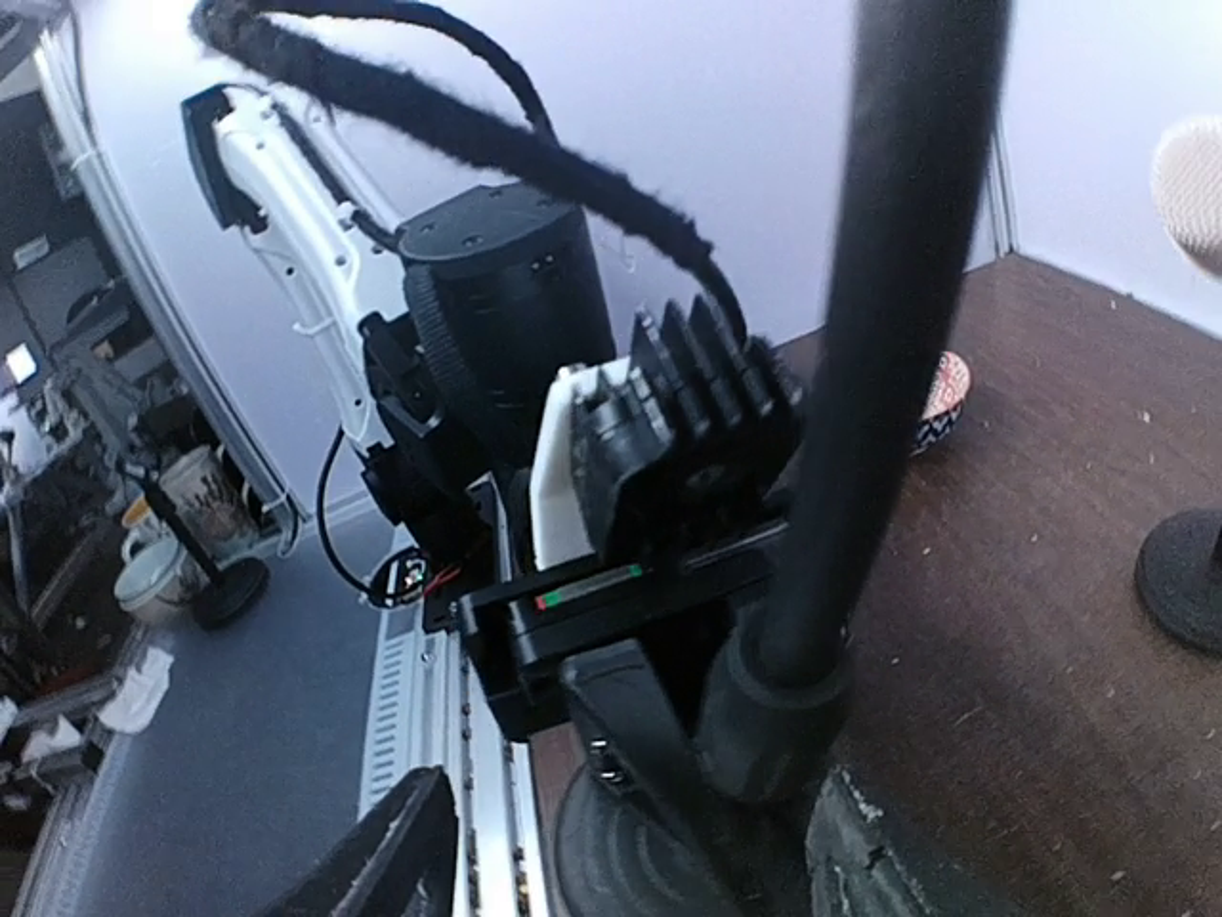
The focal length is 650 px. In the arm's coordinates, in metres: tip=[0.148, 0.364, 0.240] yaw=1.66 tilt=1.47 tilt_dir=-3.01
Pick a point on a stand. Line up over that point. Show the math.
Stand: pixel (1180, 553)
Where the gripper would land: (705, 898)
Gap right in the image ≈ 0.280 m
Gap up in the image ≈ 0.166 m
Image right, in the arm's axes = (cos(yaw), sin(yaw)) = (cos(1.66), sin(1.66)) = (-0.089, 0.996)
Image up, in the arm's axes = (-sin(yaw), cos(yaw)) = (-0.996, -0.089)
Move = gap right × image right + gap up × image up = 0.280 × (-0.089, 0.996) + 0.166 × (-0.996, -0.089) = (-0.190, 0.264) m
Target = tip + move = (0.148, 0.364) + (-0.190, 0.264) = (-0.042, 0.628) m
Length of the move = √((-0.190)² + 0.264²) = 0.325 m
Lined up before moving (within 0.02 m)? 0.325 ≥ 0.02, so no
